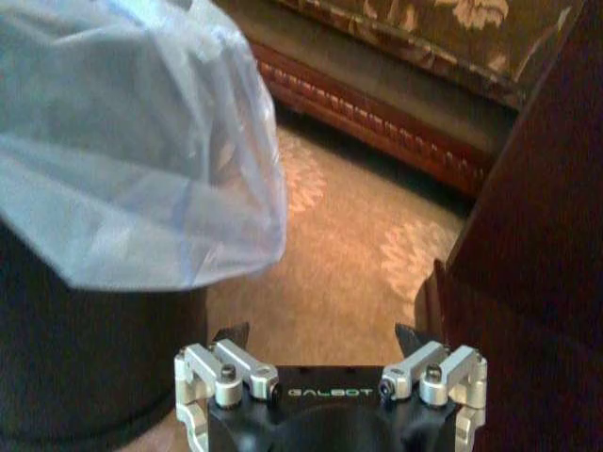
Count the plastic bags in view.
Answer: There is one plastic bag.
Give me the depth of the trash bin at (94, 367). (Unit: centimetres)
Answer: 22.9 cm.
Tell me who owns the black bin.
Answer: I can't tell from the photo.
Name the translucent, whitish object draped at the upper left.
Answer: A plastic bin liner.
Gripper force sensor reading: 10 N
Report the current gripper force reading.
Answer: 10 N.
